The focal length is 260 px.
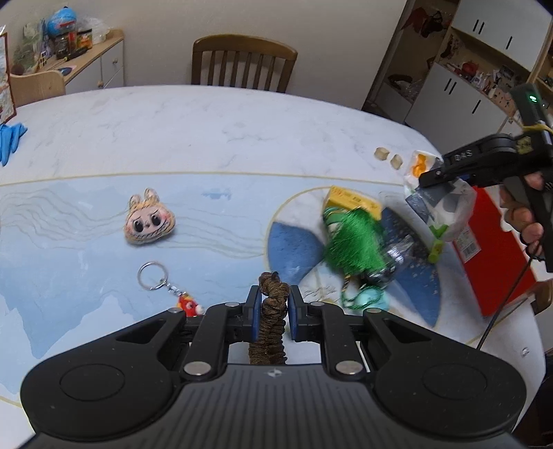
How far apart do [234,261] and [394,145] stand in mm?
476

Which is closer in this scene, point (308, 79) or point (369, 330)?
point (369, 330)

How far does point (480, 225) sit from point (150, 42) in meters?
1.28

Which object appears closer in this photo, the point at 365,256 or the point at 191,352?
the point at 191,352

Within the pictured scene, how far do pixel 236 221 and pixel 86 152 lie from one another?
268 millimetres

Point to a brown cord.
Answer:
(271,321)

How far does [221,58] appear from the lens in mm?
931

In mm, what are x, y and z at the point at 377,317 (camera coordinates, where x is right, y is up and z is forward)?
(39, -33, 89)

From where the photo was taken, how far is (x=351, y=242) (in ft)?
0.84

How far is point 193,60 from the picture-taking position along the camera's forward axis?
85.6cm

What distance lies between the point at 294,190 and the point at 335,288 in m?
0.14

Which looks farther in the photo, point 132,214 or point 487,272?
point 487,272

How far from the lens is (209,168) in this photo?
0.34m

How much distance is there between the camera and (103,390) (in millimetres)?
43

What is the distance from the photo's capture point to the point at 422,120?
213.6 centimetres

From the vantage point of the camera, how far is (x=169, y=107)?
41.8 centimetres

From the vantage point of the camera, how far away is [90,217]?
0.799ft

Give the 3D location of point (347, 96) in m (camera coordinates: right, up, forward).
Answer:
(0.405, 0.745, 1.267)
